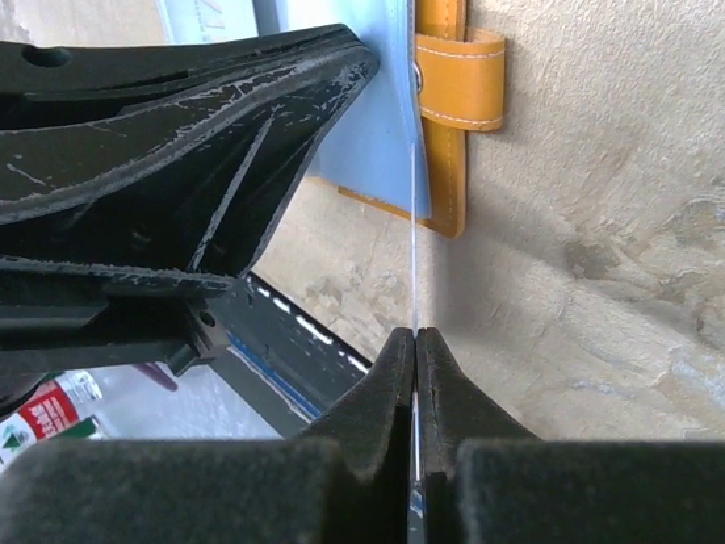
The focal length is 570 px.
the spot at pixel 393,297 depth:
0.224 m
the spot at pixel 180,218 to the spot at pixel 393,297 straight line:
0.093 m
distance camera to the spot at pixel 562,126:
0.139 m
